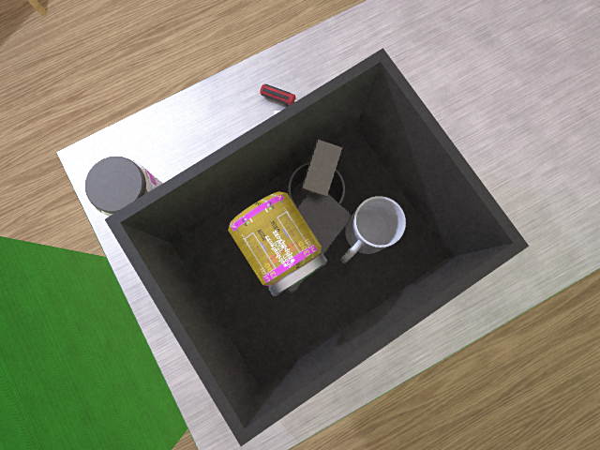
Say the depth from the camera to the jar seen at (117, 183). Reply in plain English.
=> I'd say 60.9 centimetres.
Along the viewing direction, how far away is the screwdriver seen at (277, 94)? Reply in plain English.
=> Somewhere near 74.7 centimetres.
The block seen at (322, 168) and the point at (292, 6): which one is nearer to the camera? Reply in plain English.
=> The nearer one is the block seen at (322, 168).
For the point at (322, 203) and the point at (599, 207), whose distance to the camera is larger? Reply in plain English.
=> Looks like the point at (599, 207).
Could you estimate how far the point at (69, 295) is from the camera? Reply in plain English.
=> Estimated at 111.8 centimetres.
